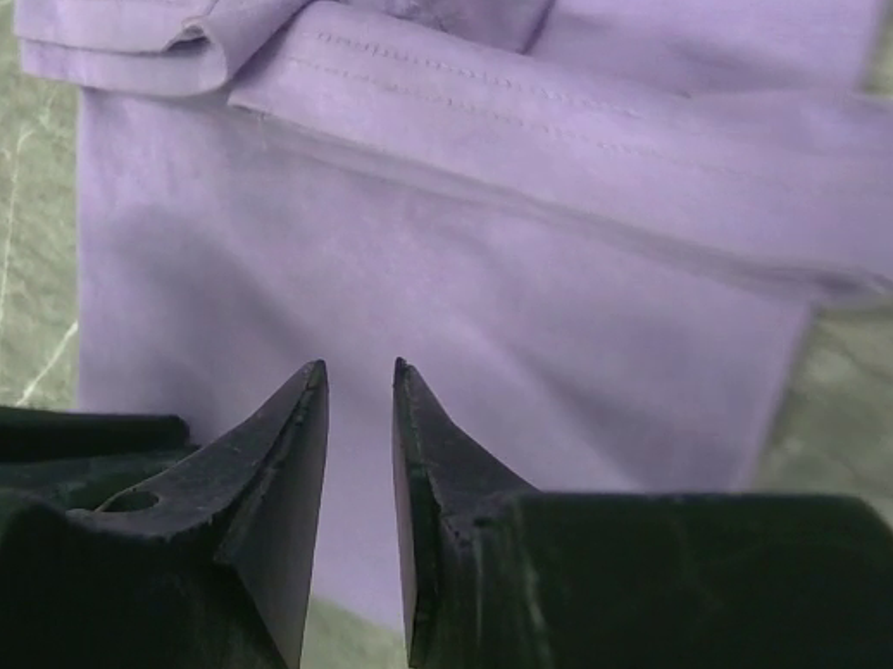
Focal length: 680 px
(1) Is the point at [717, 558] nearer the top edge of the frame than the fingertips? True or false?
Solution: False
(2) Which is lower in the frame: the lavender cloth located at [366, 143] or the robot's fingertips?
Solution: The robot's fingertips
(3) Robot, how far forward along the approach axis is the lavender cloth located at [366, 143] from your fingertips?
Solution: 0.043 m
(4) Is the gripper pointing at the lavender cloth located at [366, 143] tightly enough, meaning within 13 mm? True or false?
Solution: False
